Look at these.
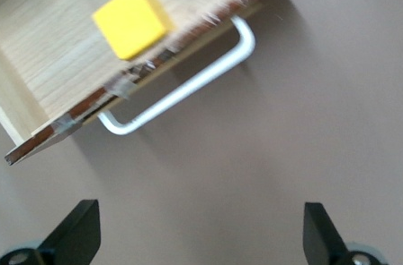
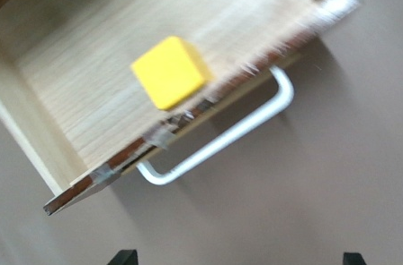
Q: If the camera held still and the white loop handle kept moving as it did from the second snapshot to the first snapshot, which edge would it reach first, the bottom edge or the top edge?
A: the top edge
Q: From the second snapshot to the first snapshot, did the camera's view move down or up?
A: down
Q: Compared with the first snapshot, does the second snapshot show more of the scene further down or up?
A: up
